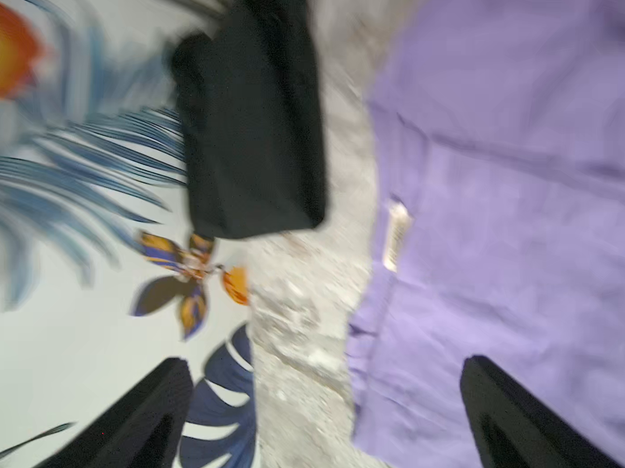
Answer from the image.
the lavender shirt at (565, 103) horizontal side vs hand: right
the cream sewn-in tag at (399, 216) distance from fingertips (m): 0.140
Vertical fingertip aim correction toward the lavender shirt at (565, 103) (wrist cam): up
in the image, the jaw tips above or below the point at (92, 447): above
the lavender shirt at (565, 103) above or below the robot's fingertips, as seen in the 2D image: above
